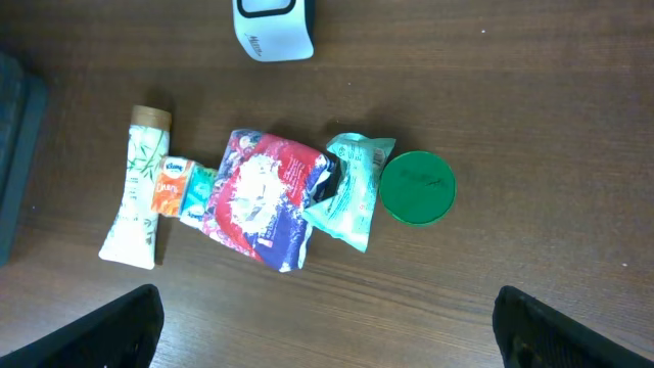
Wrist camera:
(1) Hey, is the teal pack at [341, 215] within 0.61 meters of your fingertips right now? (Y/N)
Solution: Y
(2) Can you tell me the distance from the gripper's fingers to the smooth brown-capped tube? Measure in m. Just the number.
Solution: 0.419
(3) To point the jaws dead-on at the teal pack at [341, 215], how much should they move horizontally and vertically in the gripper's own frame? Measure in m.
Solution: right by 0.017 / down by 0.104
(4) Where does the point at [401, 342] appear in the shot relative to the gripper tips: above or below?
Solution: below
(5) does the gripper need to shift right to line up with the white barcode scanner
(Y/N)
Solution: N
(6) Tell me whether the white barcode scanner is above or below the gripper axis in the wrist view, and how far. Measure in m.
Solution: up by 0.082
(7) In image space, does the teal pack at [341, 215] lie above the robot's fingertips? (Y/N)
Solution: Y
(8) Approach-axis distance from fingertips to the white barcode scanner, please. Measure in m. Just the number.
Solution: 0.350
